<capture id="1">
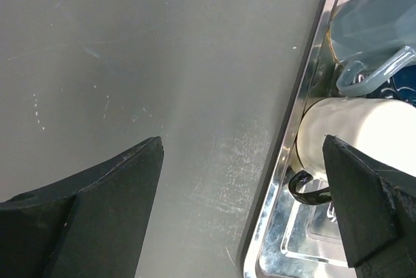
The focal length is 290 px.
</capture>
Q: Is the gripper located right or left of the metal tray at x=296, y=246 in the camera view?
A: Left.
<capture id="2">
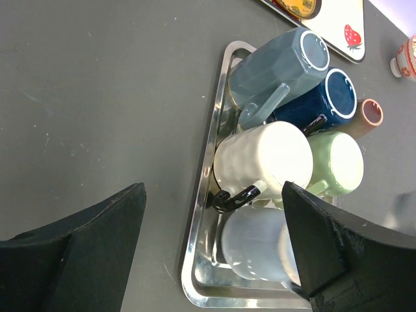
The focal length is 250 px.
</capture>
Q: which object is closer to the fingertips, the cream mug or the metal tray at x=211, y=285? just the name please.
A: The cream mug.
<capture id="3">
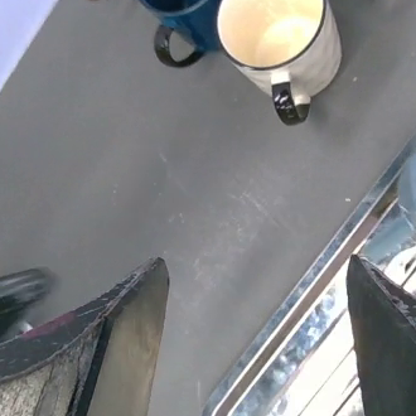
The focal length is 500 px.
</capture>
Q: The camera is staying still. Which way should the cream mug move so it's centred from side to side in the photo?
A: Left.
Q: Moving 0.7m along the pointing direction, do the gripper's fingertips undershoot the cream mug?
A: Nope.
